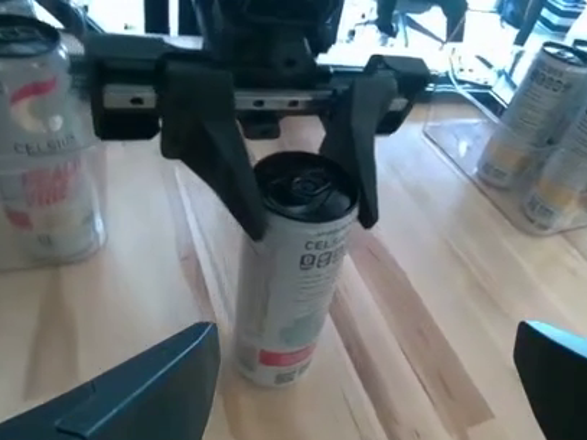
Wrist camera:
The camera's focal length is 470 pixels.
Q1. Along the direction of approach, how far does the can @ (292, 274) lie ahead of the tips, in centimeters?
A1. about 12.3 cm

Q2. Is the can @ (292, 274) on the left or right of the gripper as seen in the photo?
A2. left

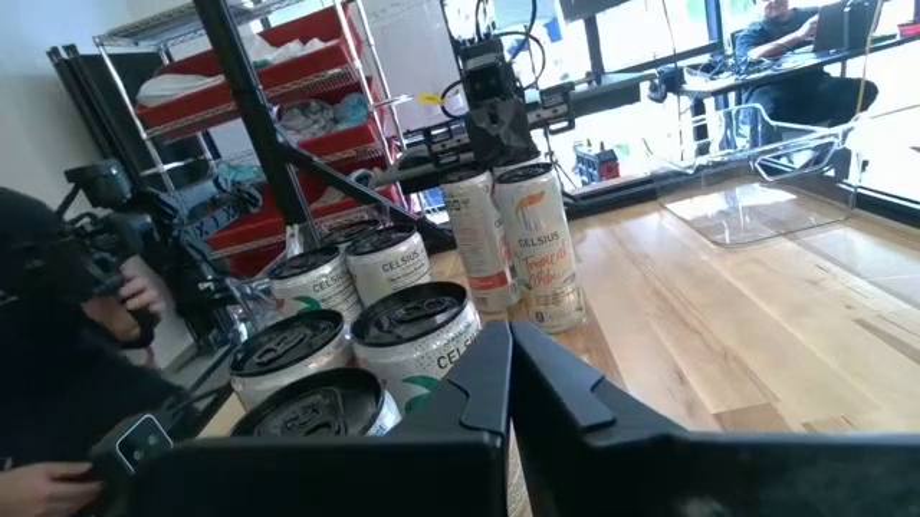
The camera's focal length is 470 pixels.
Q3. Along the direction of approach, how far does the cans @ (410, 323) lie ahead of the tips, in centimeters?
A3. about 8.0 cm

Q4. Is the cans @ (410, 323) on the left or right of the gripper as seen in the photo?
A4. left

